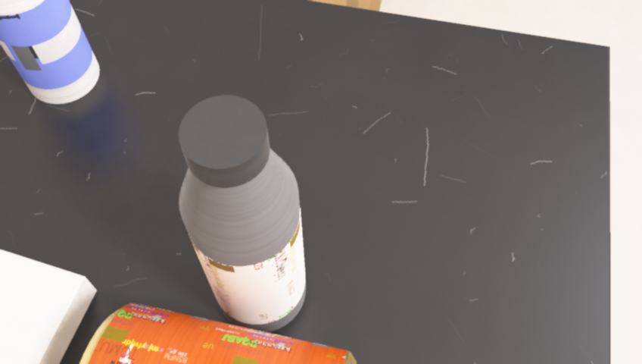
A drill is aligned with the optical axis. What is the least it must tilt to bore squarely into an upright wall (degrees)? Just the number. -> 61
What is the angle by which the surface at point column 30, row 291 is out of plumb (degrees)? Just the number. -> 90
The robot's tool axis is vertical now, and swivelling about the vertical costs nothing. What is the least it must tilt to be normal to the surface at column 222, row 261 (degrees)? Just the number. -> 90
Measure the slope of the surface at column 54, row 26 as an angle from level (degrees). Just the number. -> 90
